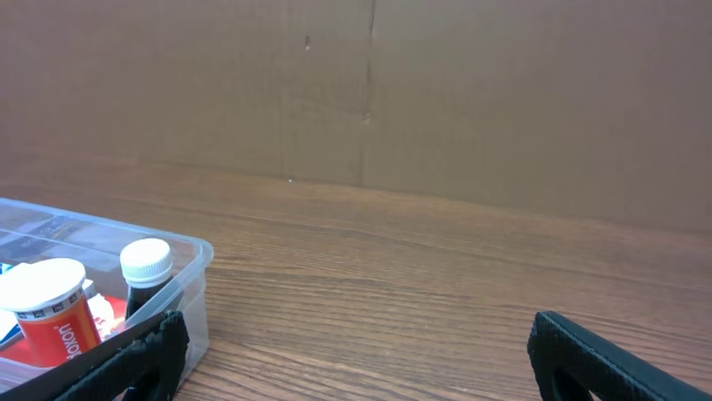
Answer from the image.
gripper to the container near (46,233): go left or go right?
Answer: left
How far away along the pointing direction is the container near (46,233) from the gripper fingertips (centimetres)?
Answer: approximately 21.0 cm
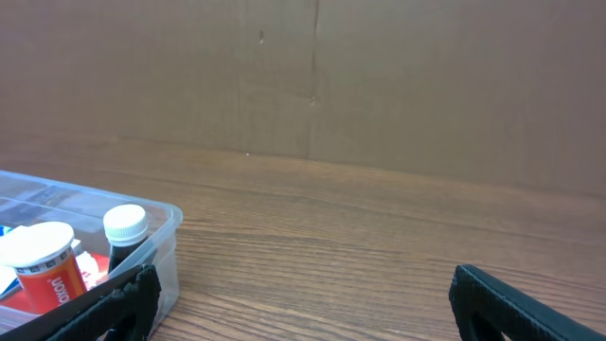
gripper to the container near (39,200): go left or go right?
Answer: left
How far away along the pointing direction is the container near (39,200) from the gripper fingertips (centimetres)?
Answer: approximately 21.1 cm
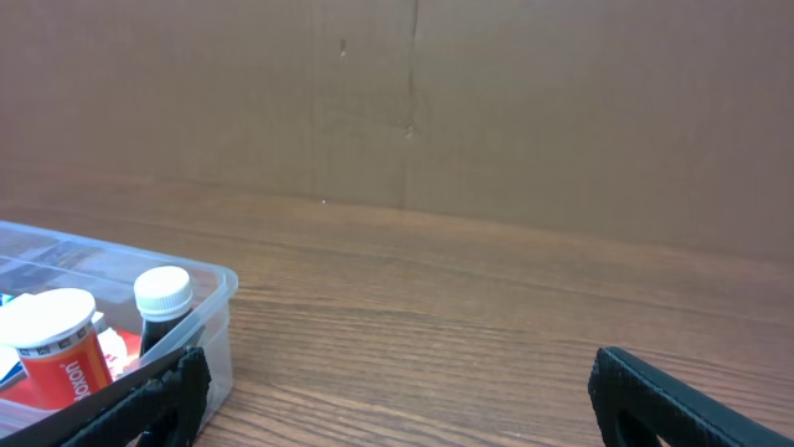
gripper to the container near (51,260): go left or go right?
Answer: left
How far away along the pointing direction is the container near (51,260) from the gripper fingertips (centimetres)?
Answer: approximately 21.0 cm
